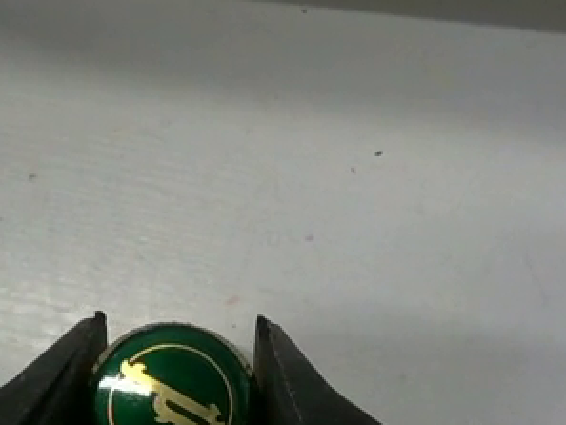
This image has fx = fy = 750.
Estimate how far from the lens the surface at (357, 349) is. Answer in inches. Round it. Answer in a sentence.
The surface at (357, 349) sits about 12 inches away.

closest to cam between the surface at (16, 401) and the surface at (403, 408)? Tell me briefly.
The surface at (16, 401).

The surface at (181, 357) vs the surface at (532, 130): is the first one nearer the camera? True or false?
true

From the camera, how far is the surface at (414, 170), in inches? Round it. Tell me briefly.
13 inches, roughly.

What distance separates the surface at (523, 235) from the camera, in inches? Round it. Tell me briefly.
12 inches, roughly.

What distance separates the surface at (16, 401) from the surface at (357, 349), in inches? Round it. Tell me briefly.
Close to 8 inches.

